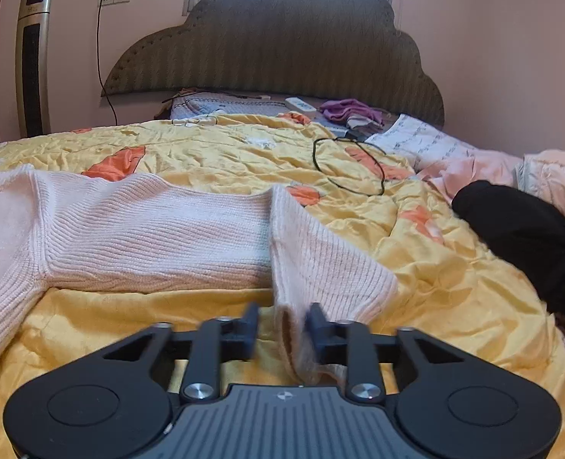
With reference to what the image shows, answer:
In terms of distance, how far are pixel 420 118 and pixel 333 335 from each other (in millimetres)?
1991

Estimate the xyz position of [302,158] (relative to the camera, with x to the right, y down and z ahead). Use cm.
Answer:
(3.1, -10.7, 42.2)

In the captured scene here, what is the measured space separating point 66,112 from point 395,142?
4.699 ft

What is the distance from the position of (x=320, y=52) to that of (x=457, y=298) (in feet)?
4.732

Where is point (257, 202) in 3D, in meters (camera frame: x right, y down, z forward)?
(-0.024, -0.026, 0.278)

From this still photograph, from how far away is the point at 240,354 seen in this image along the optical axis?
8.5cm

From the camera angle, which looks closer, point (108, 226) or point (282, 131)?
point (108, 226)

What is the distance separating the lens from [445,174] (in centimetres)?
50.2

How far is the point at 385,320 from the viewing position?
15.8cm

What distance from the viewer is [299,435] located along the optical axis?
0.139 feet

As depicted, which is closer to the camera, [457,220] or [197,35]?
[457,220]

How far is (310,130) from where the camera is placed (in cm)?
56.9

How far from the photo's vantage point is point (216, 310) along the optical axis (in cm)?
16.9

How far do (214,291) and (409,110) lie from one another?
1.868 m

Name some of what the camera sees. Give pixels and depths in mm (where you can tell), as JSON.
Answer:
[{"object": "black garment", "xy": [524, 241], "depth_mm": 266}, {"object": "standing air conditioner", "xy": [33, 62]}, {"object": "headboard", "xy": [272, 50], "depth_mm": 1194}, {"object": "remote", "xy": [301, 105], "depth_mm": 983}]

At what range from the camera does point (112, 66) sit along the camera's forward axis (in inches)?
39.21

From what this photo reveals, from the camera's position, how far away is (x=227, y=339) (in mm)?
85
